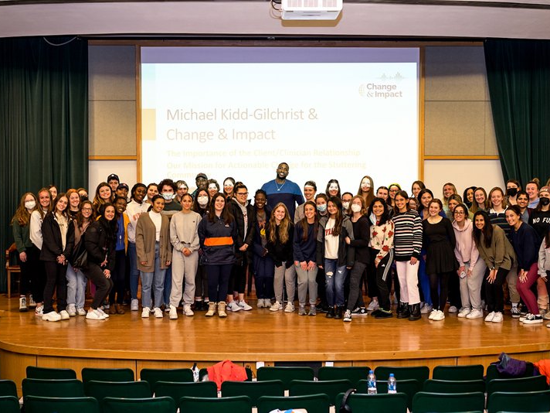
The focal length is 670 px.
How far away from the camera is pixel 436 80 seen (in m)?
10.6

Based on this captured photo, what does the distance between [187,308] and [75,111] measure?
4127 mm

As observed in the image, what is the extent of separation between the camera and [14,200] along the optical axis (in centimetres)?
1022

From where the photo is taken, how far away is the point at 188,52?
1047cm

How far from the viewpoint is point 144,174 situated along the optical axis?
10.5m

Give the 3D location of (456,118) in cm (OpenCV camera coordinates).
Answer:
(288, -139, 1064)

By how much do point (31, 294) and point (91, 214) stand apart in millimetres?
1516

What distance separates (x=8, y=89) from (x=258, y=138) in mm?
3858

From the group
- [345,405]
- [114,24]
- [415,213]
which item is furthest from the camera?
[114,24]

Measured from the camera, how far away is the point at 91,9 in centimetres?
865

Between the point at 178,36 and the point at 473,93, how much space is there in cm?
471

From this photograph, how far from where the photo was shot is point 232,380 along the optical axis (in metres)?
5.44

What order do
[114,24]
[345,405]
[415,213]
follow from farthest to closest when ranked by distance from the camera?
[114,24] > [415,213] > [345,405]

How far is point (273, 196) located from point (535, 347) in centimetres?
368

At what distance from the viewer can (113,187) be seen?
8.81 metres

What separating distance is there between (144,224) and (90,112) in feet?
11.6

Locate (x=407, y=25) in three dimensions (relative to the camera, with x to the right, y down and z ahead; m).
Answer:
(1.82, -2.48, 9.18)

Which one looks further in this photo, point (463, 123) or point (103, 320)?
point (463, 123)

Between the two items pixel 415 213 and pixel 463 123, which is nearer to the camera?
pixel 415 213

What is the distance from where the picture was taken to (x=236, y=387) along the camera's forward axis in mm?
4676

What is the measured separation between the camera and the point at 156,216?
7.81 meters

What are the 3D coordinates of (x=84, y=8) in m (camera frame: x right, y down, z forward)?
(-2.43, -2.52, 8.62)

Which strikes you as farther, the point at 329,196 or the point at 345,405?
the point at 329,196
